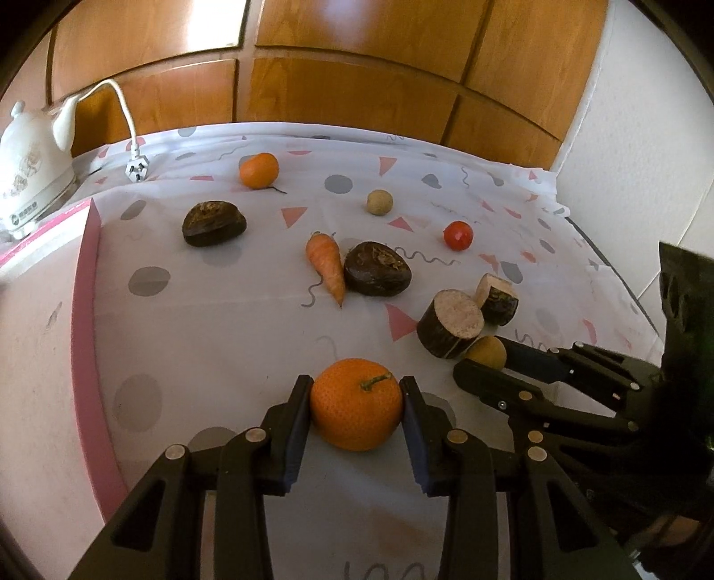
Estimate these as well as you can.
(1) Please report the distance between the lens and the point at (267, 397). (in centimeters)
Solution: Around 11.7 centimeters.
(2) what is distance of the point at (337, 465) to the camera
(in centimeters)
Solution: That's 10.3 centimeters.
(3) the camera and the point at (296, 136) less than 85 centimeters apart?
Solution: Yes.
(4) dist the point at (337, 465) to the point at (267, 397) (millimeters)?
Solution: Around 44 millimeters, point to point.
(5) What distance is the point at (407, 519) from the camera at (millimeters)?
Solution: It's about 91 millimeters away.
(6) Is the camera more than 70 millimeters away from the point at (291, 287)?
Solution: Yes.
